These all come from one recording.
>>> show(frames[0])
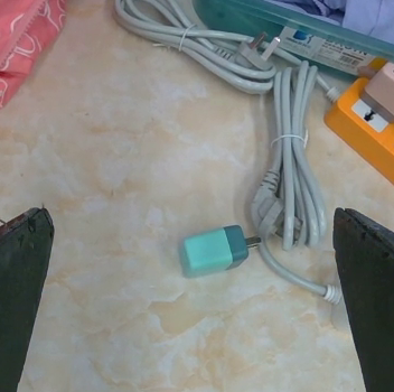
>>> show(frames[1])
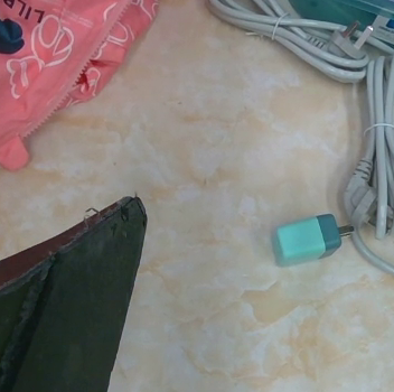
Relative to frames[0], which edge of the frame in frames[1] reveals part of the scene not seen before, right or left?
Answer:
left
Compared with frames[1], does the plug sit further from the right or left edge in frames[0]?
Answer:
right
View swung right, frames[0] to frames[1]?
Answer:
no
